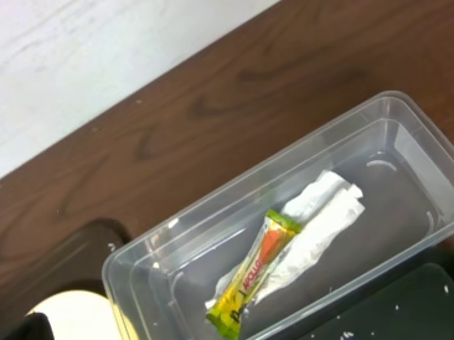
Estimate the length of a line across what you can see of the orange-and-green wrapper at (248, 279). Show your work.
Physical span ≈ 13.3 cm
Edges: (219, 332), (284, 218)
Apparent span = √((284 − 219)² + (332 − 218)²) = 131 px
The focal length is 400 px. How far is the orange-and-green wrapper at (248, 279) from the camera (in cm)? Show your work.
Distance from the camera = focal length × physical span ÷ apparent span = 400 × 13.3 ÷ 131 = 40.6 cm
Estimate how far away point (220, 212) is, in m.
0.418
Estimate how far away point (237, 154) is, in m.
0.490
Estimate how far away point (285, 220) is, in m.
0.428
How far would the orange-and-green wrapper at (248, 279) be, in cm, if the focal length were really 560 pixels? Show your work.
Distance from the camera = focal length × physical span ÷ apparent span = 560 × 13.3 ÷ 131 = 56.9 cm
